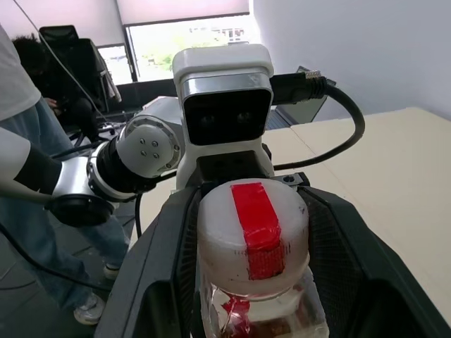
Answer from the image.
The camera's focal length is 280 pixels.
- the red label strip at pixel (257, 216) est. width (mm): 11
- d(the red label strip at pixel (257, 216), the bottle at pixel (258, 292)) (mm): 23
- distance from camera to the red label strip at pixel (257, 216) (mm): 84
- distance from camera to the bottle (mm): 85
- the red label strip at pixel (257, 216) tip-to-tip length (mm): 31
